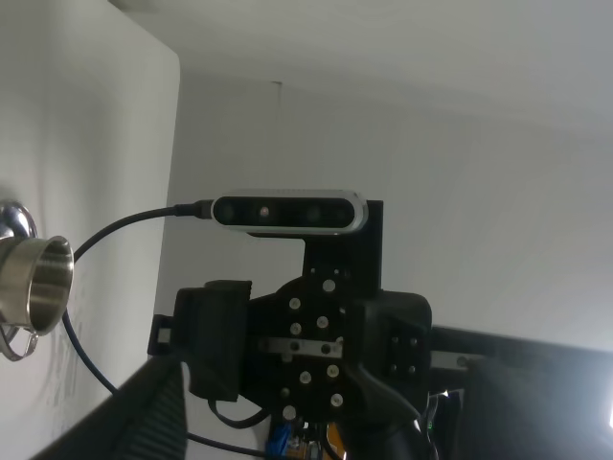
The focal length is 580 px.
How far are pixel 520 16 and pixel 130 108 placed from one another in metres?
0.35

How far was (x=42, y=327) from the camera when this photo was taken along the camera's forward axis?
13.71 inches

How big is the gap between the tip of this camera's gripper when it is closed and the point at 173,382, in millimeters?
33

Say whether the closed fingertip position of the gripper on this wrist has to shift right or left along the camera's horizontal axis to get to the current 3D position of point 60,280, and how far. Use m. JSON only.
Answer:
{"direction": "left", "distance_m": 0.158}

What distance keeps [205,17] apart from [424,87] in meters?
0.29

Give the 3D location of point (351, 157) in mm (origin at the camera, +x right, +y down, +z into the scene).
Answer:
(57, -110, 833)

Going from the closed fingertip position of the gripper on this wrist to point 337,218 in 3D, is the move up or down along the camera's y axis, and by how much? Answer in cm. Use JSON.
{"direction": "up", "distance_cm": 3.6}

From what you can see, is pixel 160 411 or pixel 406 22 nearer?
pixel 160 411

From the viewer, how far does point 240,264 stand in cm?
80.9

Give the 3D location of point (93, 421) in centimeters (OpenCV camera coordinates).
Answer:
(-3.4, 2.9, 9.2)

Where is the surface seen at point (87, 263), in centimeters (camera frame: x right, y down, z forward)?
(-19.4, 2.5, 50.8)

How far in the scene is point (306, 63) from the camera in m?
0.67

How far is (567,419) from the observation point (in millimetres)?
93

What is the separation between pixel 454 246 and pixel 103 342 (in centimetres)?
51.3

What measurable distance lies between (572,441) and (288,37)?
555 mm

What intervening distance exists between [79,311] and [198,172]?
1.137 feet

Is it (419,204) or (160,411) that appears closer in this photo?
(160,411)

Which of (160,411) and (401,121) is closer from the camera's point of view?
(160,411)

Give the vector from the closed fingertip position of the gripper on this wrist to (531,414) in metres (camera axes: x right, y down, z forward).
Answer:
(0.032, -0.001, -0.030)

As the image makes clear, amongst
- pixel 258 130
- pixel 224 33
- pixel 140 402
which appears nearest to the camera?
pixel 140 402

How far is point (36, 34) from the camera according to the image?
363 mm

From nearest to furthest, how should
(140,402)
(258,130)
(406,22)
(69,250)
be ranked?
(140,402) < (69,250) < (406,22) < (258,130)

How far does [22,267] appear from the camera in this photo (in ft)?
1.06

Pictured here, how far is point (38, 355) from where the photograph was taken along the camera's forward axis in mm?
436

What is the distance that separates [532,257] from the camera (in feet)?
2.88

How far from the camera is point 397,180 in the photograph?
0.84 metres

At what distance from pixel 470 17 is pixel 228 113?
40.6 centimetres
